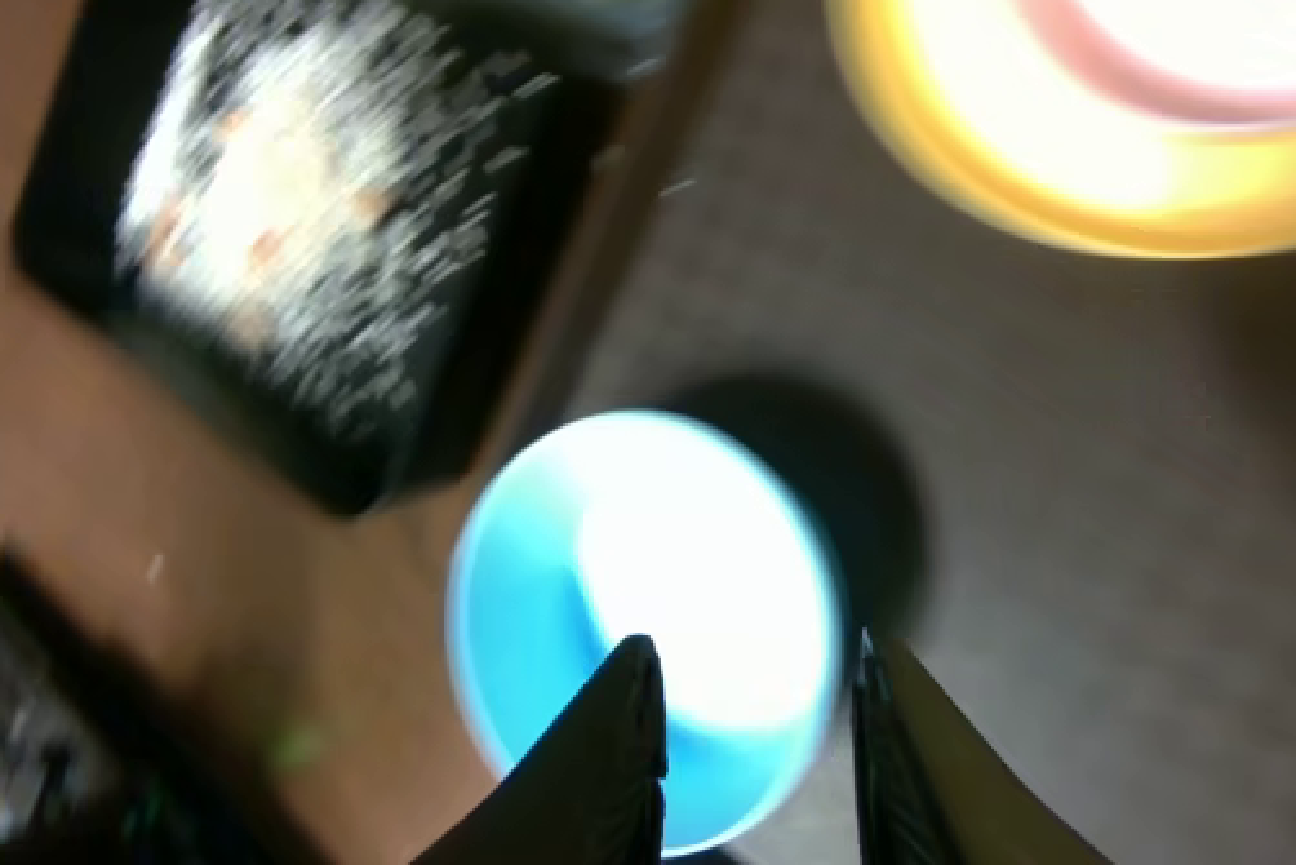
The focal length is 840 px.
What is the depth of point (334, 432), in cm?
34.4
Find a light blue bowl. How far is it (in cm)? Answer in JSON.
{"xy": [636, 481], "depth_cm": 27.3}
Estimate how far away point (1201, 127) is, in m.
0.215
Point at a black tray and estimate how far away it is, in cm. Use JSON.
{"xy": [354, 473], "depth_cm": 33.3}
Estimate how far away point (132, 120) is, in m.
0.404
